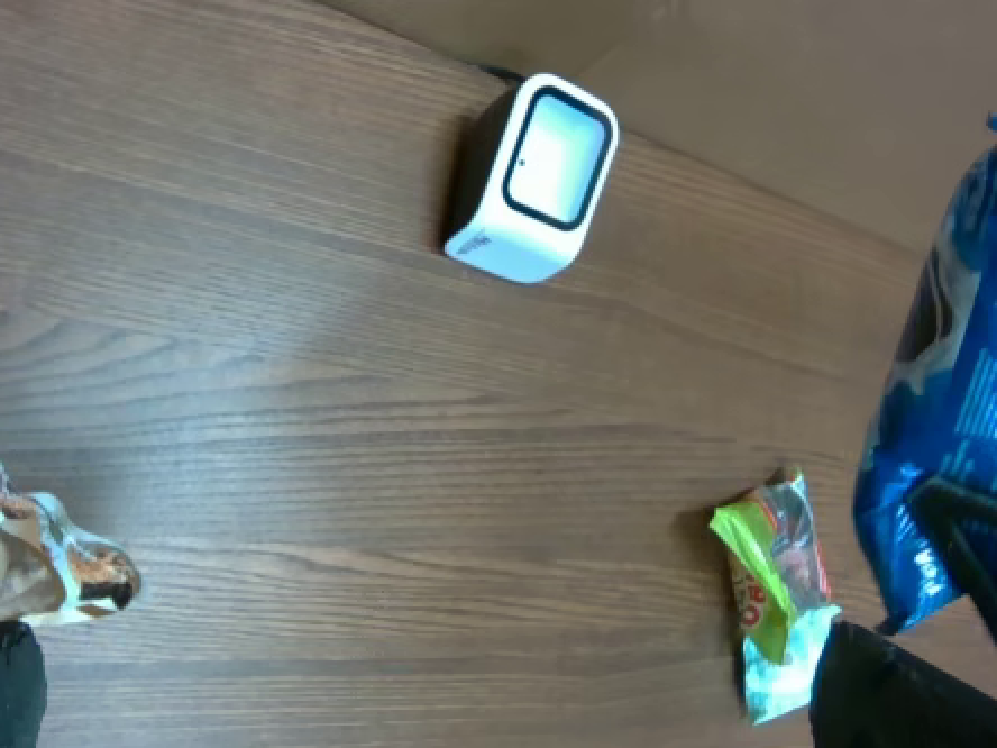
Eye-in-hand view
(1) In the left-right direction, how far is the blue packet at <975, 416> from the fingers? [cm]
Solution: The lateral shift required before the jaws line up with the blue packet at <975, 416> is 19.3 cm to the right.
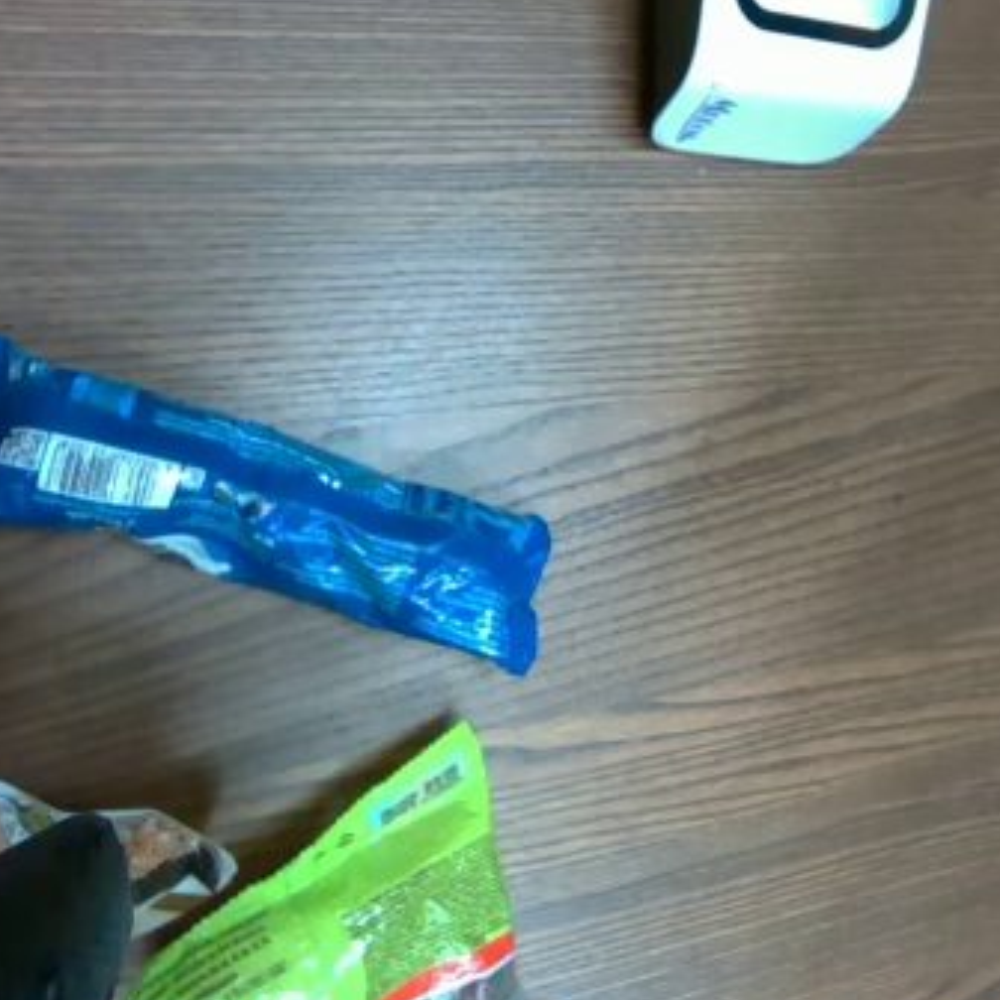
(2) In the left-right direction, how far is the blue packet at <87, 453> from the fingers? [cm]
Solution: The lateral shift required before the jaws line up with the blue packet at <87, 453> is 15.9 cm to the left.
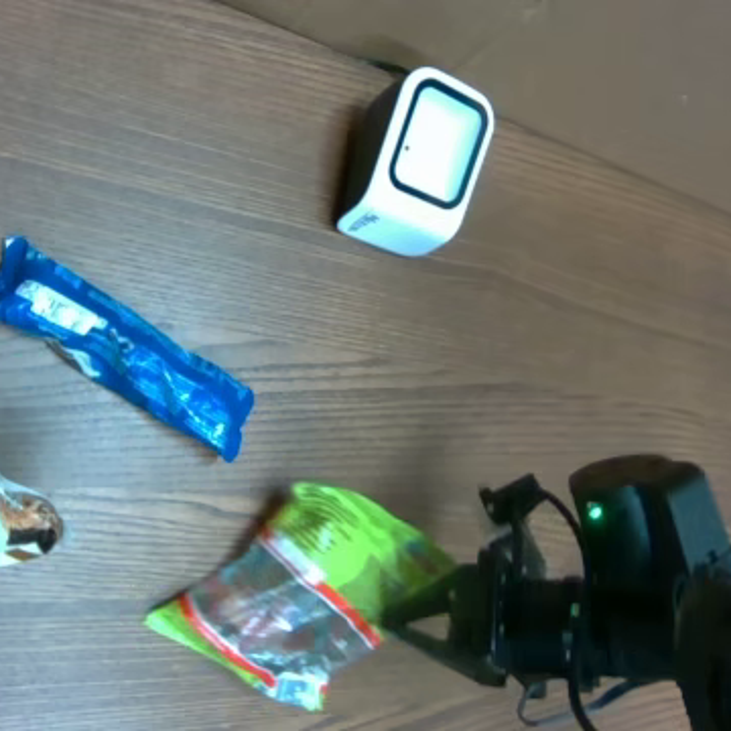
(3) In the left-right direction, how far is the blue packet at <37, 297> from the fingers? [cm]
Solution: The lateral shift required before the jaws line up with the blue packet at <37, 297> is 17.1 cm to the left.
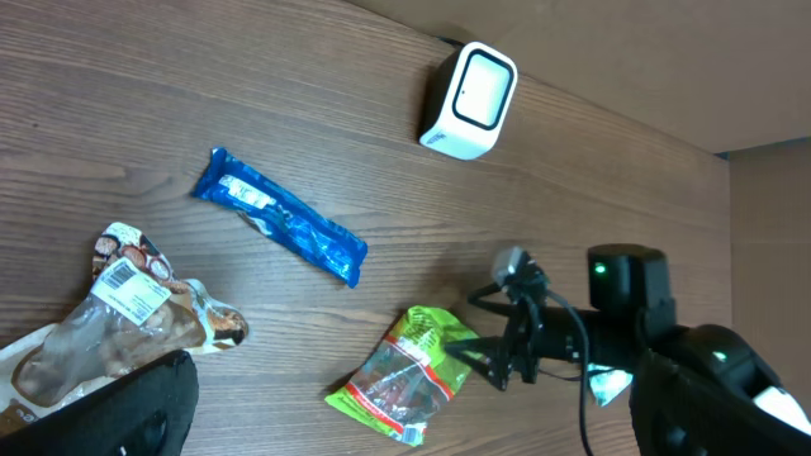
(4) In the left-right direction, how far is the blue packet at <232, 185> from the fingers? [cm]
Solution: The lateral shift required before the jaws line up with the blue packet at <232, 185> is 17.1 cm to the left.
